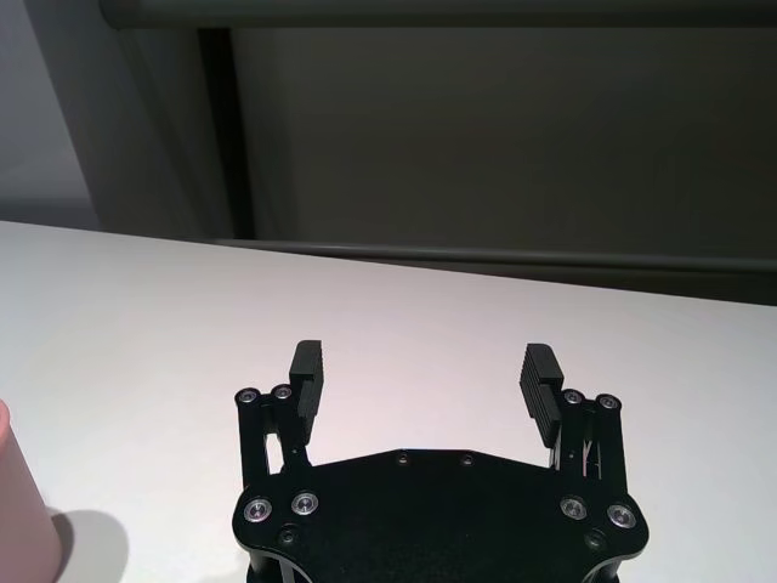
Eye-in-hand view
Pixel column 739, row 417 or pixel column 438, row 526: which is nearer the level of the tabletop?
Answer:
pixel column 739, row 417
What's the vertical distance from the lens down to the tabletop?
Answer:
8.7 inches
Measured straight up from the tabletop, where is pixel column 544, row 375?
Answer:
4.6 inches
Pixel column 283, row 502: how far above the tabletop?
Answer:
5.0 inches
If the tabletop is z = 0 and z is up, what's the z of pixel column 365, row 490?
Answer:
5.1 inches
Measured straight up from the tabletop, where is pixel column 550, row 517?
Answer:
5.0 inches
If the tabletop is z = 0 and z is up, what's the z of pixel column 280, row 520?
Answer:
5.0 inches
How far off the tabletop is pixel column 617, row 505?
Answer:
5.0 inches
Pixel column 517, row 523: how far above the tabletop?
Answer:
5.1 inches
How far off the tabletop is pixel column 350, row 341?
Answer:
0.0 inches
